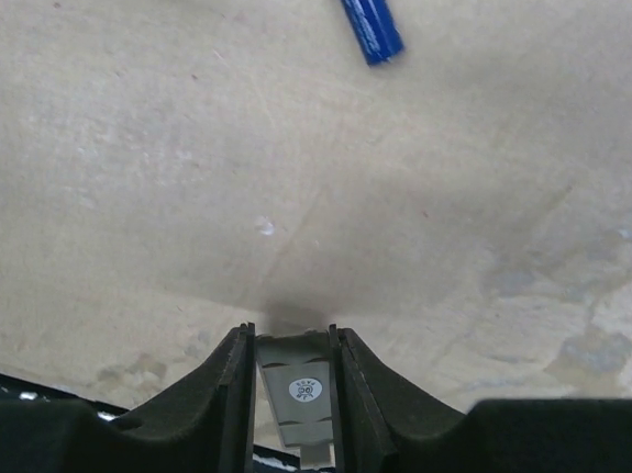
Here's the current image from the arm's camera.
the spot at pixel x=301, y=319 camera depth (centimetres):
16.5
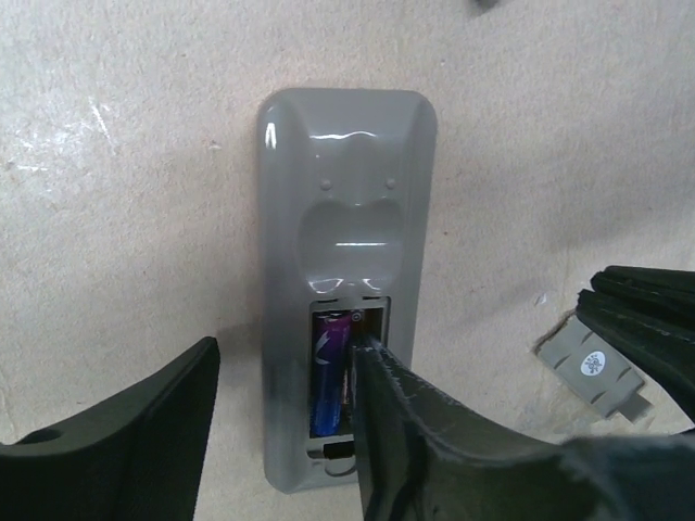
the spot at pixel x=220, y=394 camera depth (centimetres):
15.7
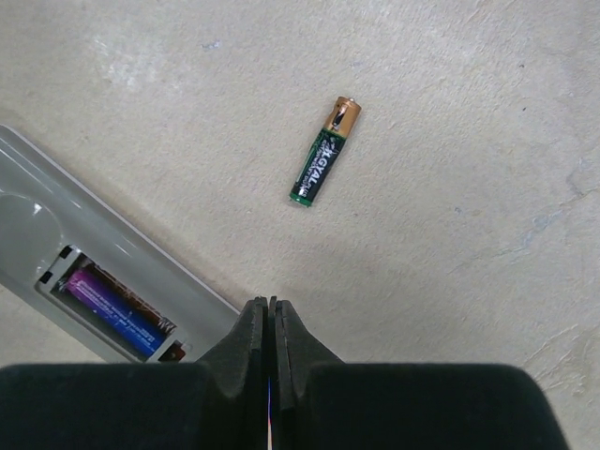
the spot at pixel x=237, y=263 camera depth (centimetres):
16.9
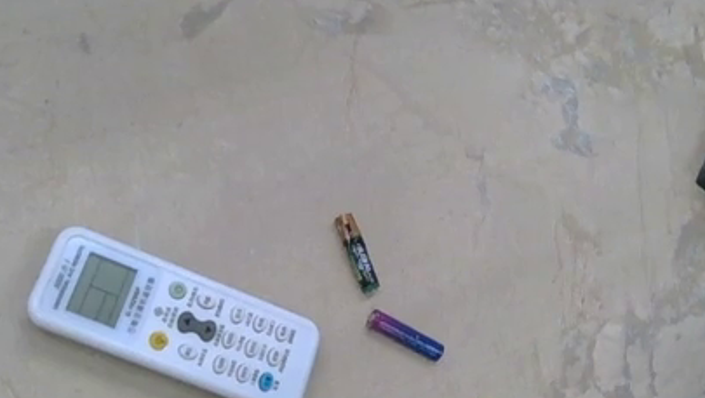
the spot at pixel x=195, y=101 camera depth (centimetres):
39.9
